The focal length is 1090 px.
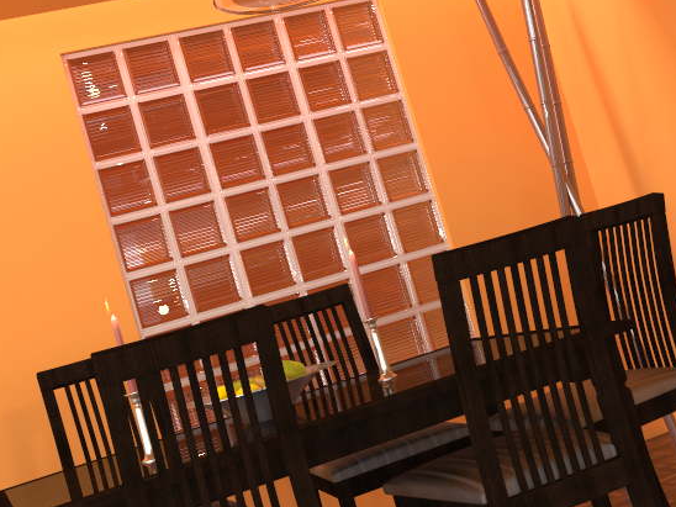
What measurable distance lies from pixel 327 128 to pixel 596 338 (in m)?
1.82

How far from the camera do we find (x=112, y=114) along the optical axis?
3345 millimetres

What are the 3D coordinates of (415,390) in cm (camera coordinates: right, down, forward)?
(14, 25, 200)

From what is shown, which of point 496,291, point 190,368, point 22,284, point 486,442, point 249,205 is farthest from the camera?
point 496,291

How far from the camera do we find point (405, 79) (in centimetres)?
367

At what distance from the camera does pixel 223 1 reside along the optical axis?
2402 millimetres

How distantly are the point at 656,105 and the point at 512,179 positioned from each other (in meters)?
0.55

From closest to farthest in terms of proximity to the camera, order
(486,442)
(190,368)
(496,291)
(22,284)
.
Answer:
(190,368)
(486,442)
(22,284)
(496,291)

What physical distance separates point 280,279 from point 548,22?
1.34 m

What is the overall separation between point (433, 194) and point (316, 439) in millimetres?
1832

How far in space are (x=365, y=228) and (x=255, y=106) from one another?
0.53m

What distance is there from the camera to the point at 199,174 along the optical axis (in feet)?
11.2

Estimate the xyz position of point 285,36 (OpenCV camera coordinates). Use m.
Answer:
(-0.17, -0.71, 3.58)

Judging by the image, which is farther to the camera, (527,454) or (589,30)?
(589,30)

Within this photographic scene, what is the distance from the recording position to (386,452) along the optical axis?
2.52 m

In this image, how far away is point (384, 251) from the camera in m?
3.59

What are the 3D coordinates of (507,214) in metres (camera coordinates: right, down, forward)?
(0.58, -0.13, 3.73)

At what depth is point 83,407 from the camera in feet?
8.88

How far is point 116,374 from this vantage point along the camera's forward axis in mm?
1597

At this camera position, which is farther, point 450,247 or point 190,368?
point 450,247

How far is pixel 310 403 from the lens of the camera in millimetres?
2300

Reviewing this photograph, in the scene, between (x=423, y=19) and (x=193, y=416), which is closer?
(x=193, y=416)

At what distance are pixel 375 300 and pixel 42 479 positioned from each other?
4.80 feet
